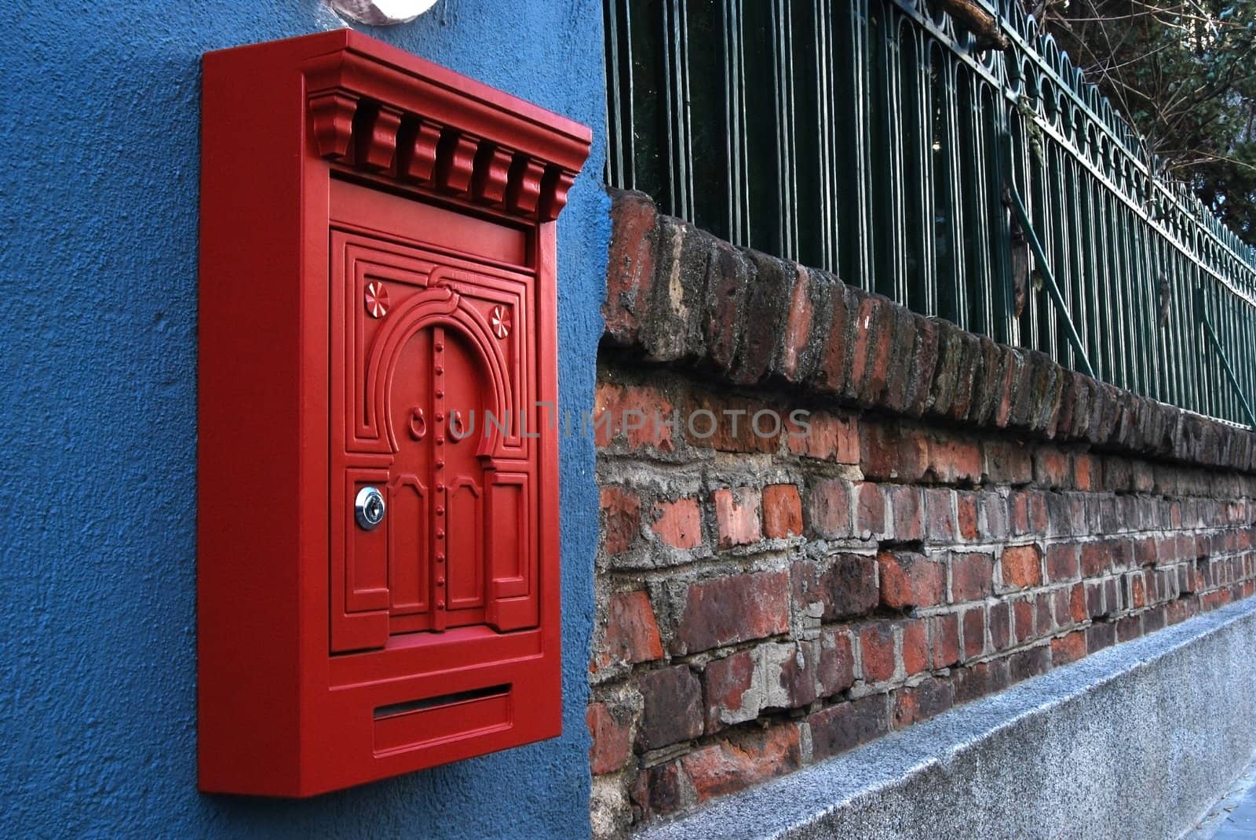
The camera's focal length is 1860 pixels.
<question>For this image, determine the depth of the mailbox side panel at (248, 422). (Unit: cm) Format: JSON</question>
<answer>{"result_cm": 102.9}</answer>
<question>For this image, determine the depth of the ornate red post box at (374, 413). (Unit: cm) Format: JSON</question>
<answer>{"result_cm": 105.1}</answer>
<question>For this image, determine the depth of the red brick at (629, 265). (Unit: cm) Format: JSON</question>
<answer>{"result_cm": 139.9}</answer>
